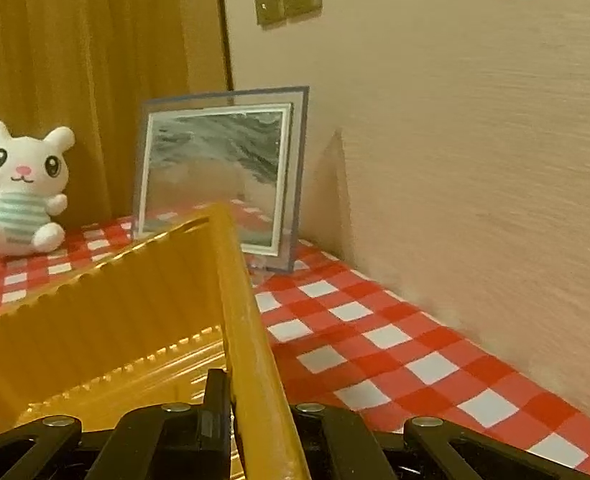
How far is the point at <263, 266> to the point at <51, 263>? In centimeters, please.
27.4 centimeters
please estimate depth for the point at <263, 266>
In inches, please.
19.5 inches
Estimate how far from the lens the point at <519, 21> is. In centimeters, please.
27.0 centimeters
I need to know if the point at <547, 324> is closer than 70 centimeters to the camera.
yep
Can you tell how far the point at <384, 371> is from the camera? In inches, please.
13.2 inches
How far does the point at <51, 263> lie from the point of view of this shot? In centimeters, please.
58.8 centimeters
